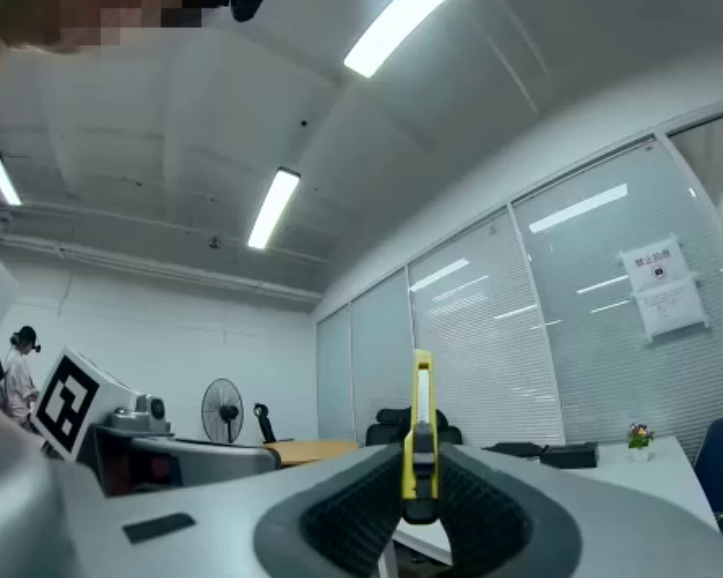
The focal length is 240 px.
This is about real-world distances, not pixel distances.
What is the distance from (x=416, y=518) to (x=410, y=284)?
2155mm

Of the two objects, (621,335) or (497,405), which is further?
(497,405)

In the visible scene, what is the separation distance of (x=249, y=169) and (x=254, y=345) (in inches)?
89.60

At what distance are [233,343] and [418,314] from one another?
8.963 feet

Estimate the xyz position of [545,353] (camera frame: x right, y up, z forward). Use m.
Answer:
(0.990, -0.331, 1.057)

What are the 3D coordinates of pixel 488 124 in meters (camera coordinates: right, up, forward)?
(1.005, 1.489, 1.790)

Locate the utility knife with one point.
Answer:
(419,403)

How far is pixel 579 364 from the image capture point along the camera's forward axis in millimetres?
881

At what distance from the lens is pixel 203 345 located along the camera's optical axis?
320.8 centimetres

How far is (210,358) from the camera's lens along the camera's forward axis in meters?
3.173

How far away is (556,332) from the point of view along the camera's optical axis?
1035mm

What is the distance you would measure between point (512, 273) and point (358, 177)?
2.166m

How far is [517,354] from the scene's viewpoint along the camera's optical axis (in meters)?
1.195

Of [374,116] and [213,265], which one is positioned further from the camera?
[213,265]

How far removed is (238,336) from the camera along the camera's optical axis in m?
3.446

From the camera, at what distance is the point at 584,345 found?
88.7cm

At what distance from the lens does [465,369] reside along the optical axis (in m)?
1.482

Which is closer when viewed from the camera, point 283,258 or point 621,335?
point 621,335
